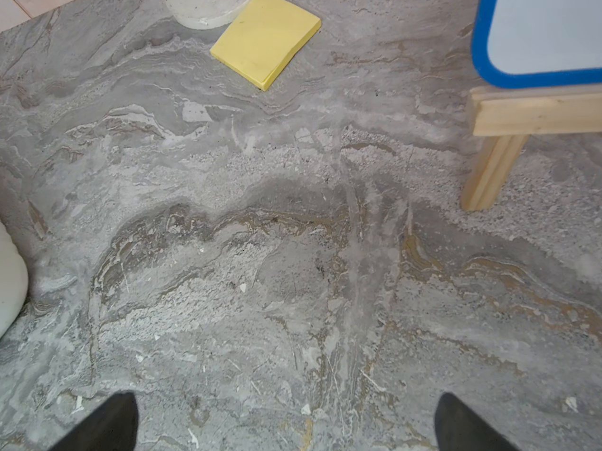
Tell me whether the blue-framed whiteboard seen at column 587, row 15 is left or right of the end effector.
Right.

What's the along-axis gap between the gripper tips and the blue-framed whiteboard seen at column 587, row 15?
78 millimetres.

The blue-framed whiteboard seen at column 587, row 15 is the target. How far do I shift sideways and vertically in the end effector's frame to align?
Right 112 millimetres and up 101 millimetres.

